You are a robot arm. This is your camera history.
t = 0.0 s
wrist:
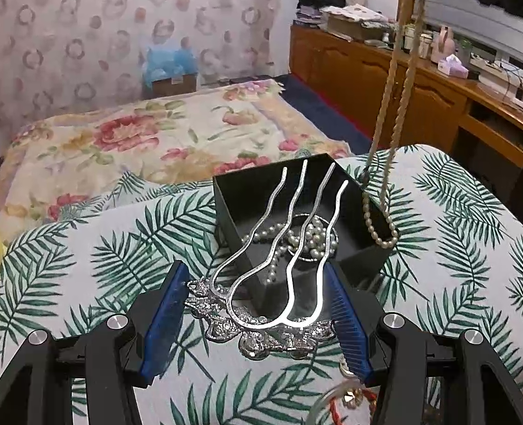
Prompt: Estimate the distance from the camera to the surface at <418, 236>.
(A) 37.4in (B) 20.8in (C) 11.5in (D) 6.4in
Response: C

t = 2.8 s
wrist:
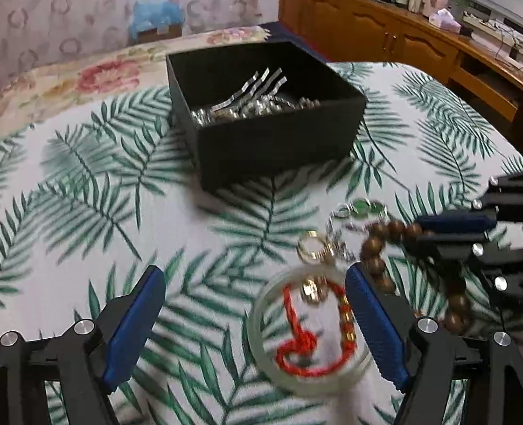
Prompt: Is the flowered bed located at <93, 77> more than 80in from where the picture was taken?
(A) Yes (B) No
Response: B

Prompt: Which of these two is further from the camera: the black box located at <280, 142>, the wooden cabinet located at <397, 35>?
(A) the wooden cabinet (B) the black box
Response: A

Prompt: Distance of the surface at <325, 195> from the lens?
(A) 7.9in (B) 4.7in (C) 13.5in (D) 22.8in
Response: A

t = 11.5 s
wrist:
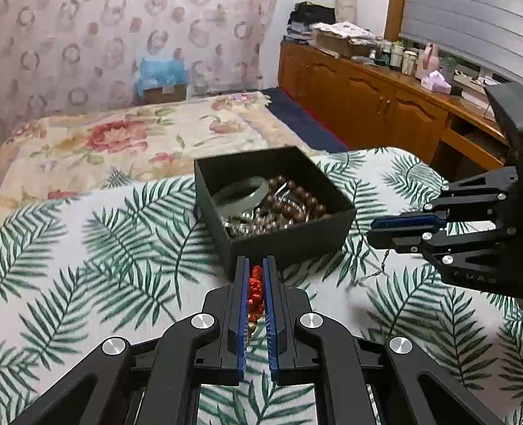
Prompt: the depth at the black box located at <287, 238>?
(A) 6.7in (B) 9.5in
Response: B

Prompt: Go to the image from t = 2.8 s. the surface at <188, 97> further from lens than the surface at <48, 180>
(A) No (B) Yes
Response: B

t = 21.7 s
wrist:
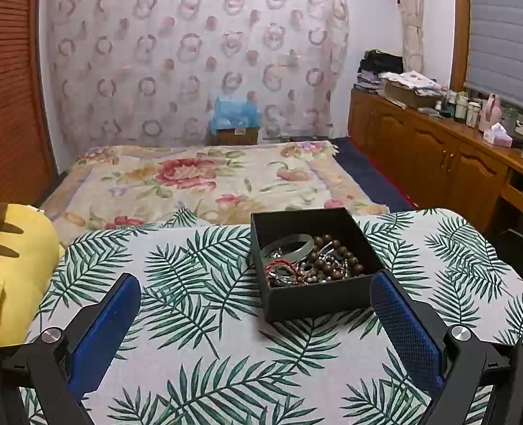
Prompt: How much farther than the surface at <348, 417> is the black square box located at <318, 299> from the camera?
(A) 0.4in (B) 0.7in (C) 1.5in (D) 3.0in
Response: D

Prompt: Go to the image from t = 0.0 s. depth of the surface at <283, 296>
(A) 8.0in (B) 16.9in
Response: A

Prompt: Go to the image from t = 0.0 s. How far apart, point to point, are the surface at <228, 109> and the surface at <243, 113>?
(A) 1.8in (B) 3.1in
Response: B

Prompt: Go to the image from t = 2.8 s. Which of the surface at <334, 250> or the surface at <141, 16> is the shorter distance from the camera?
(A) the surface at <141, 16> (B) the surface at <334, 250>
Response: B

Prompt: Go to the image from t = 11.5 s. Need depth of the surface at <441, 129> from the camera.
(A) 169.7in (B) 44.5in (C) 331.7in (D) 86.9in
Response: B

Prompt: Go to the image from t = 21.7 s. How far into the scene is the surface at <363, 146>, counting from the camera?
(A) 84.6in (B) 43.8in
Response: A

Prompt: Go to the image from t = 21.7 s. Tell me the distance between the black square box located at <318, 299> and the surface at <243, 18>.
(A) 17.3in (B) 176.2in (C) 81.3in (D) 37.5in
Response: C

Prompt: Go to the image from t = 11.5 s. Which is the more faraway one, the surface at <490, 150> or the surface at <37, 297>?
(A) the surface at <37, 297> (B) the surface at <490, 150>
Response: B

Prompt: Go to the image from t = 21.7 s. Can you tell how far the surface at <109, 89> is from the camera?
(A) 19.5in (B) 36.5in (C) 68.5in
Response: C

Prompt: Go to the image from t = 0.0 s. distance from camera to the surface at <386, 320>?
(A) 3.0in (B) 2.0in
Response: A

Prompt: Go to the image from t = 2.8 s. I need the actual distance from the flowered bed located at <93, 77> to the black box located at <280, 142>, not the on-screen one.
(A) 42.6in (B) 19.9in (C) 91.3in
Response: A

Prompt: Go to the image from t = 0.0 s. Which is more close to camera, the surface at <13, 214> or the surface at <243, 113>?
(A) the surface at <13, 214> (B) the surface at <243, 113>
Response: A

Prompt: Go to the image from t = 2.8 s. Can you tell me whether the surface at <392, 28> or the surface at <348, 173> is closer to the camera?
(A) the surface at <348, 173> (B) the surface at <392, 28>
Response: A

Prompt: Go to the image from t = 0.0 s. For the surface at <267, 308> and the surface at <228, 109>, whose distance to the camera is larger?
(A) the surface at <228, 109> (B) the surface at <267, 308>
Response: A

